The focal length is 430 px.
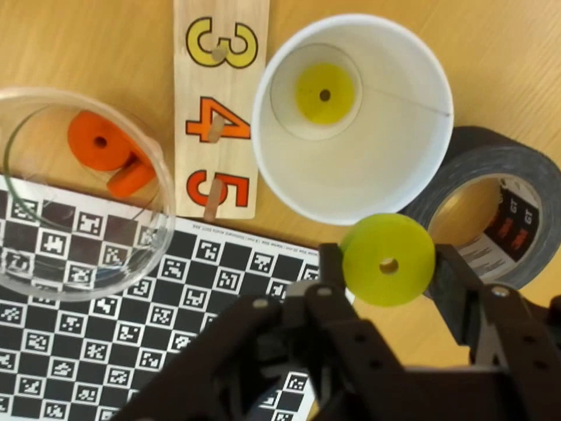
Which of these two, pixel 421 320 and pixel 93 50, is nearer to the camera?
pixel 93 50

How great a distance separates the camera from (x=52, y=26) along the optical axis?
256mm

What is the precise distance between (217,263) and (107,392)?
0.138 meters

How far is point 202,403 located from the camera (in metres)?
0.086

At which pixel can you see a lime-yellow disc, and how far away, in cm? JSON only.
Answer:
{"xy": [388, 240], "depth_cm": 16.2}

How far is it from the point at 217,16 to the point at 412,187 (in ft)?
0.487

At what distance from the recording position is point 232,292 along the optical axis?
1.063 ft

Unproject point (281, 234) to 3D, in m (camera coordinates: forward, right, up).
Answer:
(0.318, 0.001, -0.018)

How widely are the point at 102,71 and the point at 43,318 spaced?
0.179 m

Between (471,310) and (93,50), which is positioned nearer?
(471,310)

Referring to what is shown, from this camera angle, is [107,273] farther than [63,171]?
Yes

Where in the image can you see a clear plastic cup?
(38, 149)

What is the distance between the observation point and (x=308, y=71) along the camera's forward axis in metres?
0.266

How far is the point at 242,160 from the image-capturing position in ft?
0.929

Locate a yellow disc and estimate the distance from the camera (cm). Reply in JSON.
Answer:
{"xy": [311, 106], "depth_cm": 27.5}

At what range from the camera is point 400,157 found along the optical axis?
8.51 inches

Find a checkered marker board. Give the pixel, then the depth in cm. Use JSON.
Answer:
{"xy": [73, 351], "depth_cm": 32.7}

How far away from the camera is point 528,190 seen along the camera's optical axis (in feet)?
0.906

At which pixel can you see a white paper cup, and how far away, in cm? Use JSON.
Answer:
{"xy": [395, 134], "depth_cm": 22.8}

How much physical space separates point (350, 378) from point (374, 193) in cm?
13.6

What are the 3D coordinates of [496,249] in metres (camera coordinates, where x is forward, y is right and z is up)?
(0.310, 0.161, -0.029)

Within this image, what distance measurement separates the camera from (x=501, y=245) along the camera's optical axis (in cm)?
30.8

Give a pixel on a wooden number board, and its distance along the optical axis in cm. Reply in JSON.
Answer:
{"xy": [226, 158], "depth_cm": 28.2}
